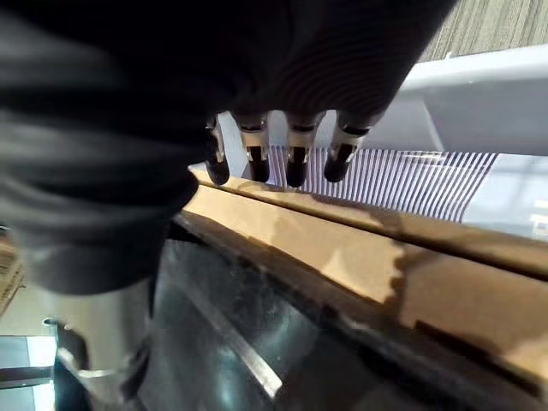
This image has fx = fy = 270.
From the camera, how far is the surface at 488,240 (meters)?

Approximately 0.077 m.

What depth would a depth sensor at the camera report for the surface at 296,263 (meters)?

Approximately 0.113 m.

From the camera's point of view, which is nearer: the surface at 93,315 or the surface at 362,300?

The surface at 93,315.

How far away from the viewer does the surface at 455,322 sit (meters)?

Approximately 0.074 m.

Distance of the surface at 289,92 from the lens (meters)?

Approximately 0.083 m.

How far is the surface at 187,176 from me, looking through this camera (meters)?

Approximately 0.064 m.

